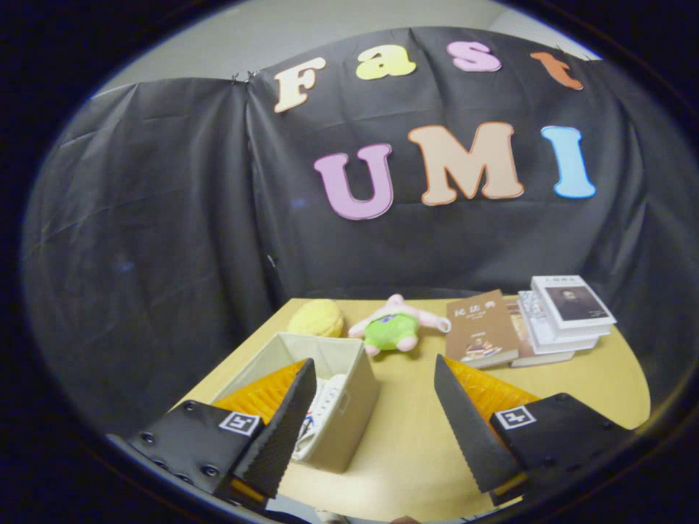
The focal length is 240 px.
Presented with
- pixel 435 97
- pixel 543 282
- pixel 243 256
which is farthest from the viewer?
pixel 243 256

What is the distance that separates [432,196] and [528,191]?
1.113 ft

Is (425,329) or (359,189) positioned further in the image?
(359,189)

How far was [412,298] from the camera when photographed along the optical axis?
901 millimetres

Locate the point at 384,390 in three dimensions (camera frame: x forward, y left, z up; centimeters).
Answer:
(44.7, -7.0, -32.1)

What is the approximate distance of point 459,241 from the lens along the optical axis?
30.22 inches

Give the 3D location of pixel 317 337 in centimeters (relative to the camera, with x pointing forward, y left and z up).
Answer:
(42.8, 6.4, -16.2)

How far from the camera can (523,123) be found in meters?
0.491

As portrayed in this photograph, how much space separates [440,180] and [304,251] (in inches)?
25.76

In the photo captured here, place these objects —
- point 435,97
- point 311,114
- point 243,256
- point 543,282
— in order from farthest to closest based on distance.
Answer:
point 243,256 > point 311,114 > point 435,97 > point 543,282

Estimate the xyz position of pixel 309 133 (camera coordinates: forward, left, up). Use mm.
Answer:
(834, 177, 599)

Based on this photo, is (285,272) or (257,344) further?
(285,272)

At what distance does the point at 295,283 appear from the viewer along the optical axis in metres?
1.116

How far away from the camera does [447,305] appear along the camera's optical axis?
655 millimetres

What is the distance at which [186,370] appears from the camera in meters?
0.664

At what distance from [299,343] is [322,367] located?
0.081 metres

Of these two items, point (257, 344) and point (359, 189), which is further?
point (359, 189)

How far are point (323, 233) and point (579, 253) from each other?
39.93 inches

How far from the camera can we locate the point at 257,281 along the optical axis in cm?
102.8

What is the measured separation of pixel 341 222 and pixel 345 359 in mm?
643

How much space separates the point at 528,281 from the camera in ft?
2.258

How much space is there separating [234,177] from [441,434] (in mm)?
1205

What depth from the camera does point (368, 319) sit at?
1.936ft
